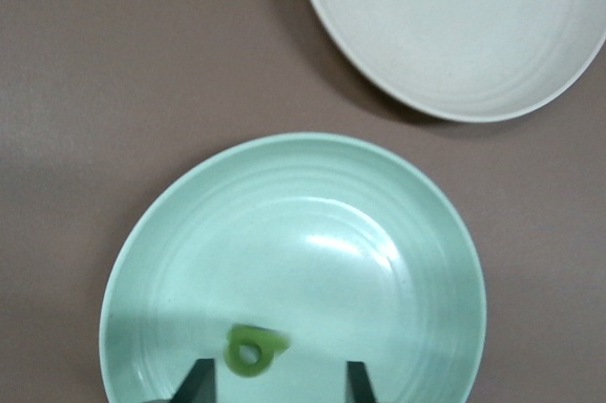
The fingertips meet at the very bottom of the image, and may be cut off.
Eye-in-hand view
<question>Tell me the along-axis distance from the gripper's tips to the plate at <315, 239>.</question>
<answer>Around 59 mm</answer>
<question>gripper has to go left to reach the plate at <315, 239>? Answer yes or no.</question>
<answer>No</answer>
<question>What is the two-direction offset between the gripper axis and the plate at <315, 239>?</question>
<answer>Right: 15 mm, up: 57 mm</answer>
